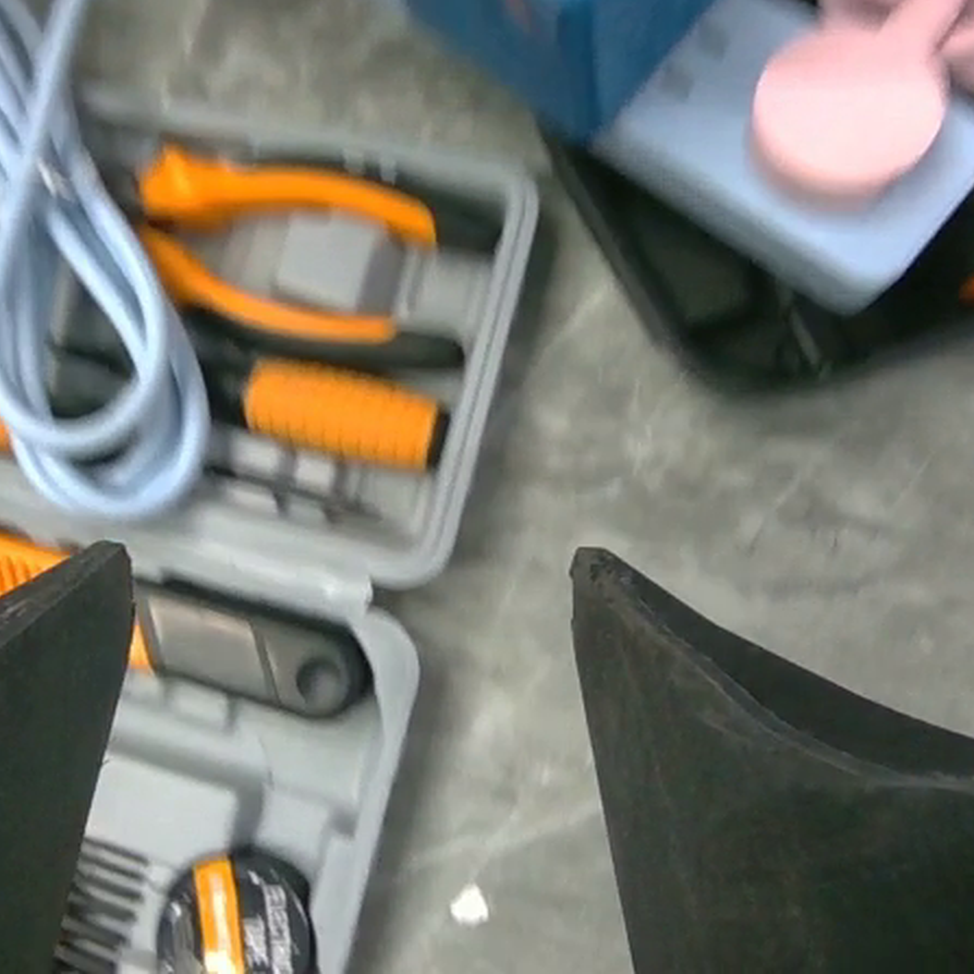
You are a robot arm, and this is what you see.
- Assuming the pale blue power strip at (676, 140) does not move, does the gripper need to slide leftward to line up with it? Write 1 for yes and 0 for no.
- 0
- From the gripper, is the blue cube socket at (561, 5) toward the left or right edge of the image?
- right
